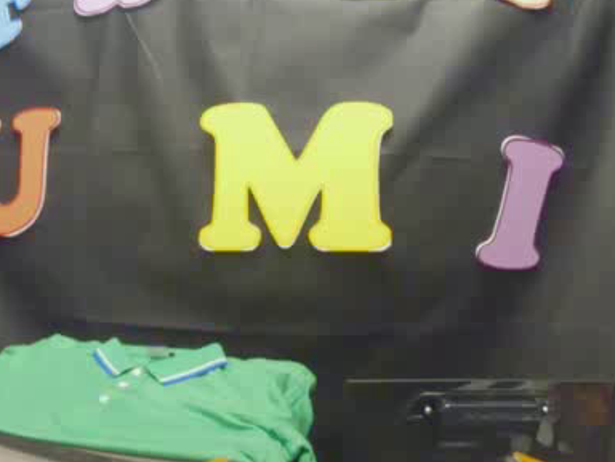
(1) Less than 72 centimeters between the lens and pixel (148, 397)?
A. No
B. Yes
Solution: B
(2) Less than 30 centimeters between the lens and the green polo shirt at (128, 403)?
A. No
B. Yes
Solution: A
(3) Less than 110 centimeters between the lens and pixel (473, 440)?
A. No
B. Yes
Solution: B
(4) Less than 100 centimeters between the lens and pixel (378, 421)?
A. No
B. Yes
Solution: B
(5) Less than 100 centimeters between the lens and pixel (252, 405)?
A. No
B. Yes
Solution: B
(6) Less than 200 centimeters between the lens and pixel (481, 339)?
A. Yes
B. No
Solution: A
